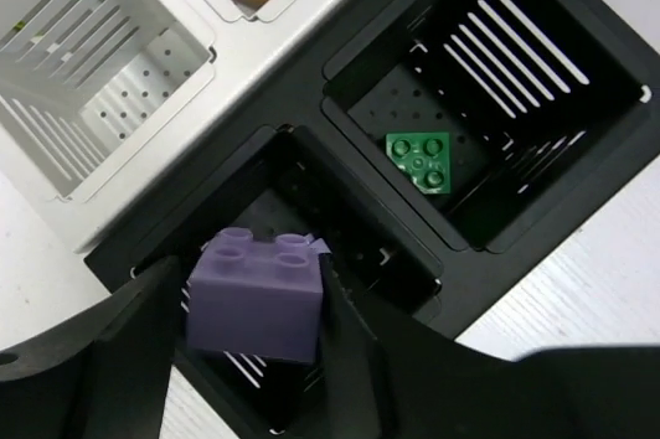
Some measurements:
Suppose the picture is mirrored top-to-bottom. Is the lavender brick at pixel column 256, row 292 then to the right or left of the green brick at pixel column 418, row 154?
Left
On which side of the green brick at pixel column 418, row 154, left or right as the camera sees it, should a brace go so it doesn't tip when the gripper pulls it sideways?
Left
